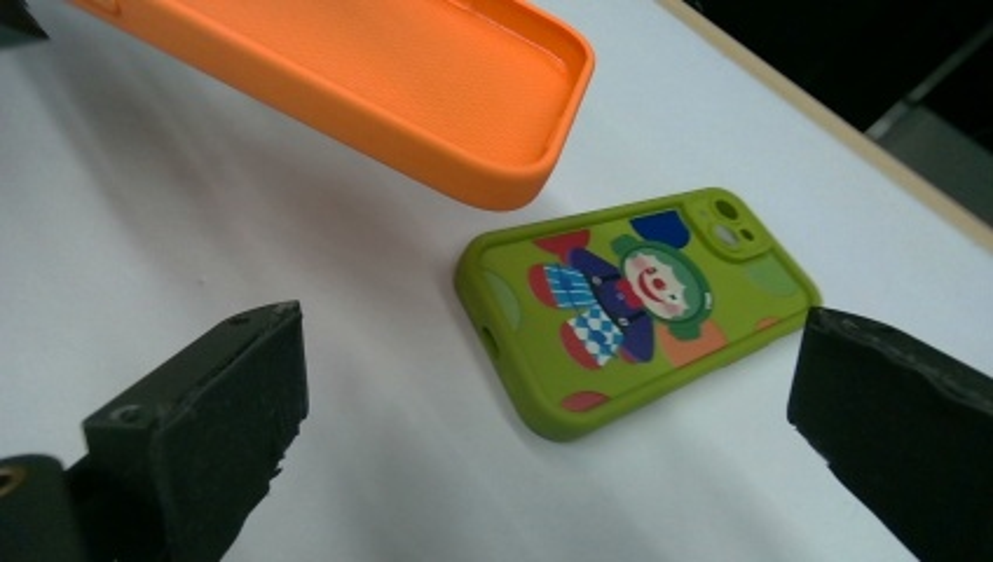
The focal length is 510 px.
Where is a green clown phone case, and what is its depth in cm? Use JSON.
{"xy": [621, 298], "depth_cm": 18.2}
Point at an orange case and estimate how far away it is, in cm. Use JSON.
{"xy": [439, 83], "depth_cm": 13.0}
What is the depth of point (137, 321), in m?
0.140
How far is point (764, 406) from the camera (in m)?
0.186
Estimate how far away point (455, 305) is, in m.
0.173
